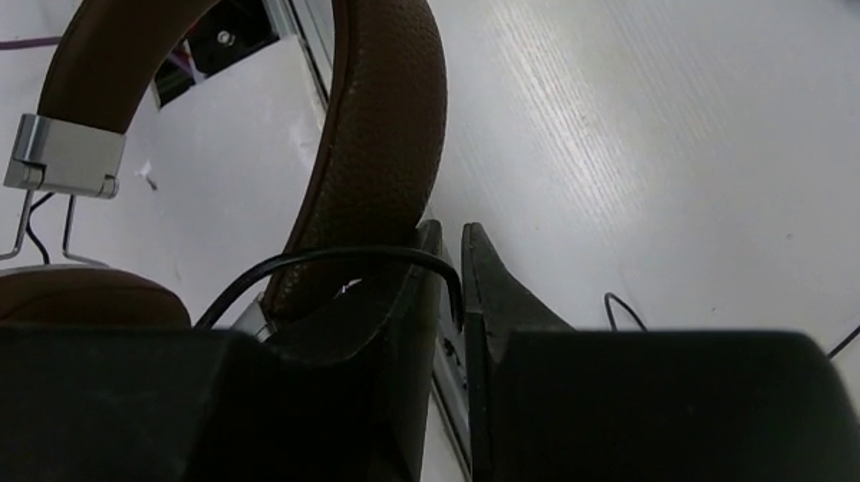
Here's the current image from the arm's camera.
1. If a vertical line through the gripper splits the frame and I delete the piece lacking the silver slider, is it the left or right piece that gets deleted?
right
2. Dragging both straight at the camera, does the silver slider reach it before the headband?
no
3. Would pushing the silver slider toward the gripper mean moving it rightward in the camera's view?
yes
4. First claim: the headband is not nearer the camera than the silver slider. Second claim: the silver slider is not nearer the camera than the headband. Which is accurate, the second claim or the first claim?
the second claim
